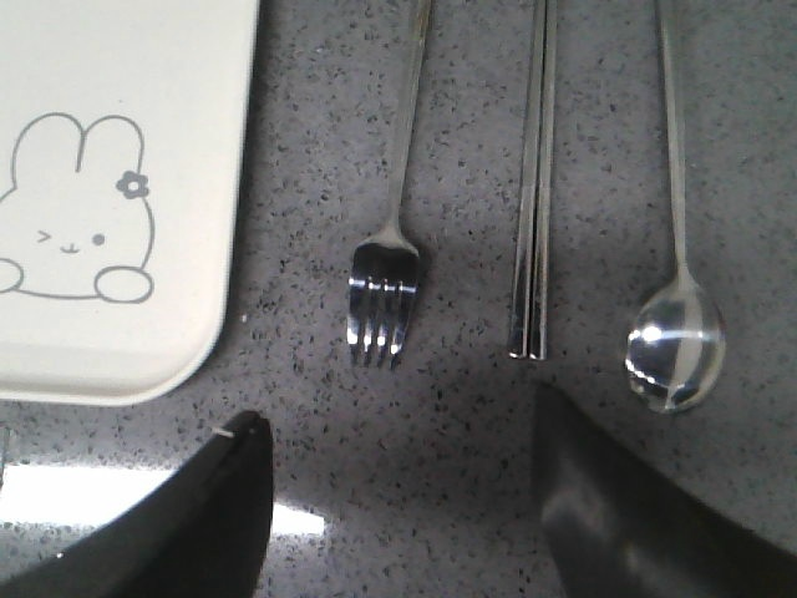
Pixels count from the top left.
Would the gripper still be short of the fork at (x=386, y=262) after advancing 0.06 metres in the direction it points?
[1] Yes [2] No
1
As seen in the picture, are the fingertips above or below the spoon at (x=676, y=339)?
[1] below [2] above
1
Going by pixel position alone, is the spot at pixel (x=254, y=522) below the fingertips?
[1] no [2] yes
2
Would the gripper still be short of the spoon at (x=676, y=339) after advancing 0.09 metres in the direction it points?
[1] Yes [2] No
1
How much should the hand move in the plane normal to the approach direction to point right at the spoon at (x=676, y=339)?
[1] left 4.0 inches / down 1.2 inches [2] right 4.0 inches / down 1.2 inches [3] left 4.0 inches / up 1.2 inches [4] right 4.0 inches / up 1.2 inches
2
